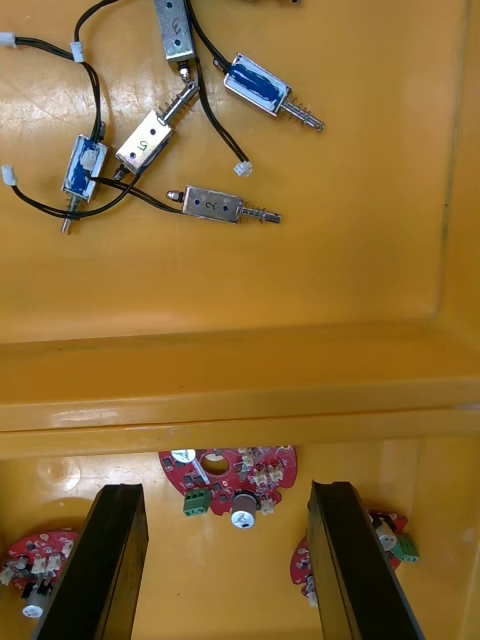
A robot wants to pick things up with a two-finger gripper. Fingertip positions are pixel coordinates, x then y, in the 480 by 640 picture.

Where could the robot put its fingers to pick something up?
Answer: [[168, 174], [286, 252]]

